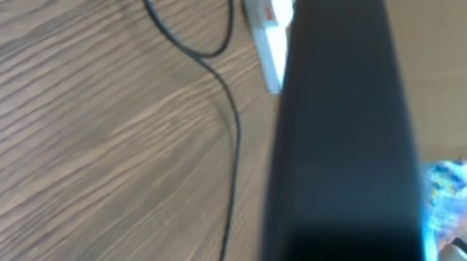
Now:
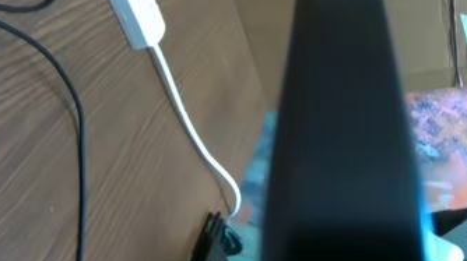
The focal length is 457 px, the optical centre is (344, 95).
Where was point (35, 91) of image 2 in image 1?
[204, 119]
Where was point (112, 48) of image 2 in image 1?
[256, 91]
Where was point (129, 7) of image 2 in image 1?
[273, 59]
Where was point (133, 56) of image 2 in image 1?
[268, 99]
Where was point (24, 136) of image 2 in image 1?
[194, 152]
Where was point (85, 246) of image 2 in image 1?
[220, 251]
